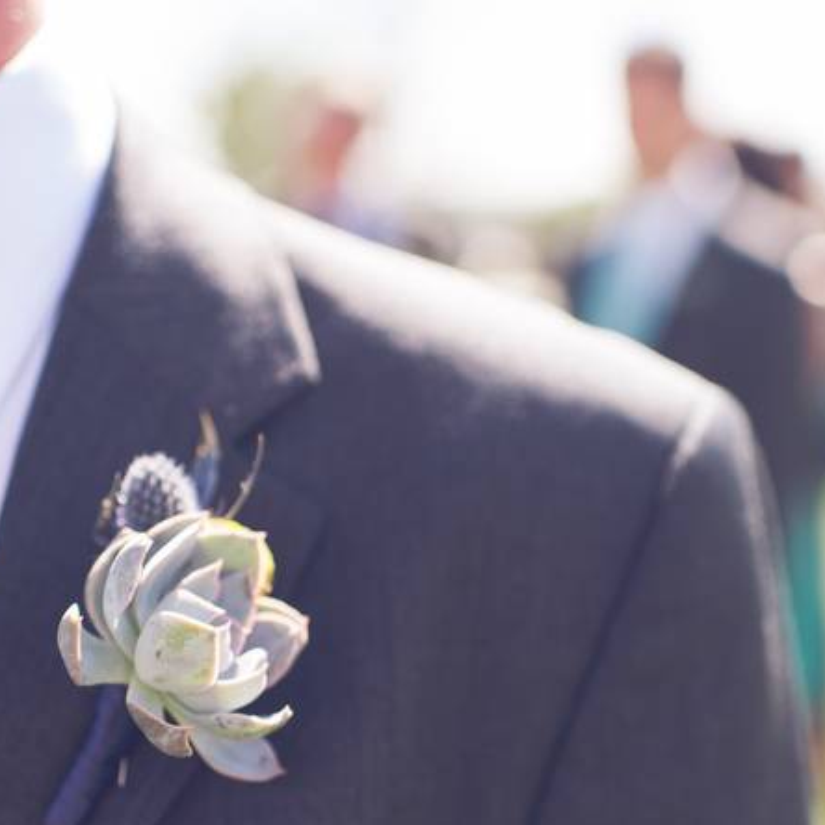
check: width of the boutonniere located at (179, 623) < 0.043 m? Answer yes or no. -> no
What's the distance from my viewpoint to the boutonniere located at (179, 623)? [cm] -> 66.9
